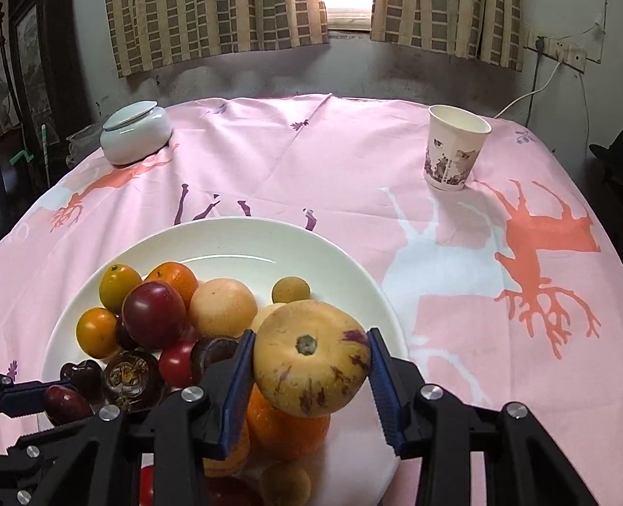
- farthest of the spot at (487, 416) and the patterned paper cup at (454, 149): The patterned paper cup at (454, 149)
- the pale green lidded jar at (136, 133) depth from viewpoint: 404 mm
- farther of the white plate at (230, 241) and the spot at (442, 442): The white plate at (230, 241)
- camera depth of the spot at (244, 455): 105 mm
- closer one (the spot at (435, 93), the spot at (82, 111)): The spot at (435, 93)
